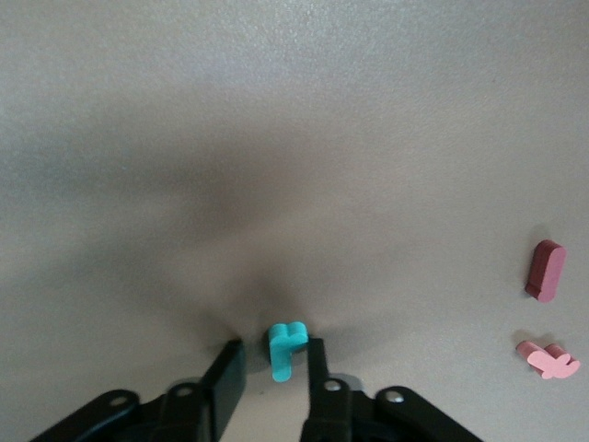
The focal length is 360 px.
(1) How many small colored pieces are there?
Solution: There are three small colored pieces.
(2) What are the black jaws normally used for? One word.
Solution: Gripping
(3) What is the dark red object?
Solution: A small rounded bar
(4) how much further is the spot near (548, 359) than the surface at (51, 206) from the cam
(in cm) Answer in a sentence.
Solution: The additional distance from the camera to the spot near (548, 359), beyond the surface at (51, 206), is 5.7 centimeters.
